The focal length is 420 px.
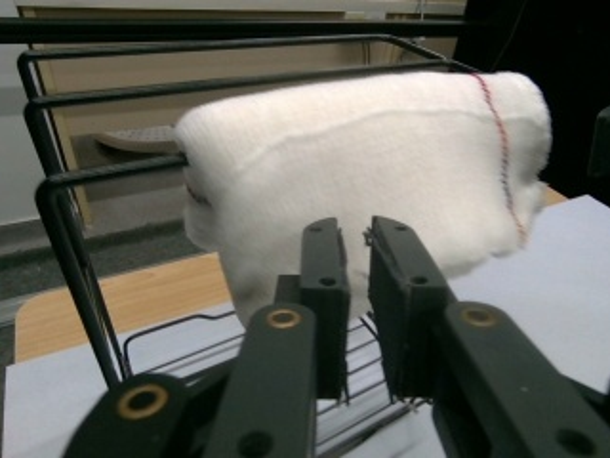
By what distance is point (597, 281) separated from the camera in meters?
0.500

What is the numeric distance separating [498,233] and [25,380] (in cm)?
36.3

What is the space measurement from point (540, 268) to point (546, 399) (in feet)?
1.748

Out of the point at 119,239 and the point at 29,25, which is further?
the point at 119,239

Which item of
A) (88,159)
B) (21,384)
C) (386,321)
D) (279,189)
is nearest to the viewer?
(386,321)

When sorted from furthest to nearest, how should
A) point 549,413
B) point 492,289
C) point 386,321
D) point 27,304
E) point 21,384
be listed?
point 492,289 > point 27,304 > point 21,384 > point 386,321 > point 549,413

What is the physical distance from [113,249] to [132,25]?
745mm

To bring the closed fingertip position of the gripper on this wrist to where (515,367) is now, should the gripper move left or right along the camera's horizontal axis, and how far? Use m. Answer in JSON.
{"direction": "right", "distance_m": 0.017}

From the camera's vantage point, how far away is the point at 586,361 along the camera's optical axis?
0.403 m

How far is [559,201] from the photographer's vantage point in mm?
668

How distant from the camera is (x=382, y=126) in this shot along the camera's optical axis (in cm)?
14.2

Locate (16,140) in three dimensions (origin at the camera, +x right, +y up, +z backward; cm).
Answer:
(-80.0, 24.6, -114.9)

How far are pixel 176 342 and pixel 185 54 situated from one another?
3.705ft

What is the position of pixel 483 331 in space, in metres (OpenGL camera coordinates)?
(0.028, -0.016, -0.063)

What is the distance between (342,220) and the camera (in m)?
0.128

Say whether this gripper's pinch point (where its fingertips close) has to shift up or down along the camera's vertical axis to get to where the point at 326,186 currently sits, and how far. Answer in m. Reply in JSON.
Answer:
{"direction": "up", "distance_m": 0.021}

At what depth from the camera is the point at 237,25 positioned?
96.0 centimetres

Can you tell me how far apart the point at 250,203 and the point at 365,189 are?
0.036m

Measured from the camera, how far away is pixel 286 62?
4.715ft

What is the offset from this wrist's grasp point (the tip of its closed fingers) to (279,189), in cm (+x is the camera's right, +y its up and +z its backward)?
(-1.9, 2.0, -1.8)

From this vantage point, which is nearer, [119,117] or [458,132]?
[458,132]

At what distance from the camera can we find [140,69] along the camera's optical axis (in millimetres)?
1237

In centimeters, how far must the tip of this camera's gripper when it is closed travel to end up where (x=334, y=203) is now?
2.0

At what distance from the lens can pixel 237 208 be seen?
13.1cm

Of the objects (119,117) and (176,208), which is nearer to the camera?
(119,117)

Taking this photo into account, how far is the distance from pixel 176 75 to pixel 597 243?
1.199 meters

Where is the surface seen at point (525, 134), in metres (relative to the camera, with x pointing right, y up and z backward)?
(0.087, 0.037, -0.161)
